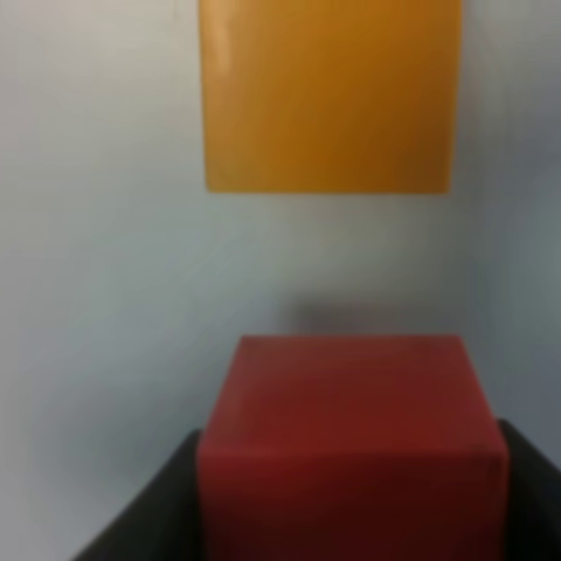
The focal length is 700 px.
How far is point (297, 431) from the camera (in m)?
0.106
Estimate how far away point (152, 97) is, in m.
0.150
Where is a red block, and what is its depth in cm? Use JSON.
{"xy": [352, 449], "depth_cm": 10.2}
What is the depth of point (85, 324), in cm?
16.3
